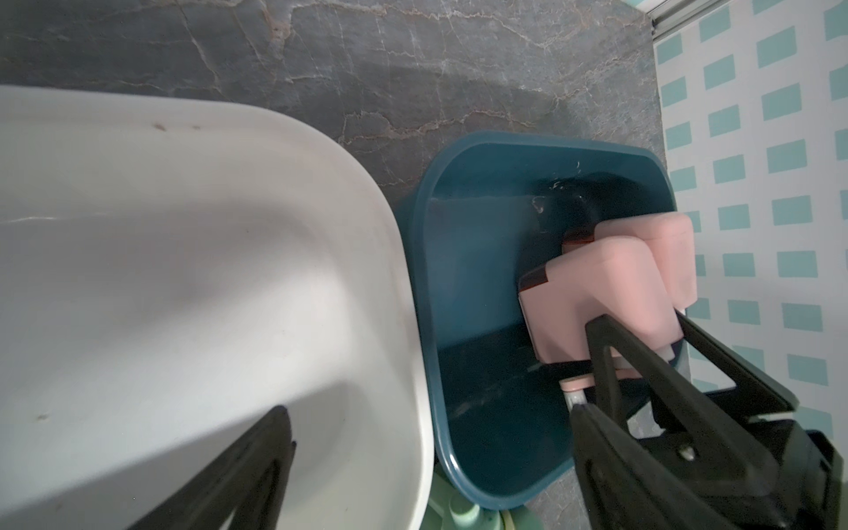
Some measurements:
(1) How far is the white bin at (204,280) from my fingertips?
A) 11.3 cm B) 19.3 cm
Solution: A) 11.3 cm
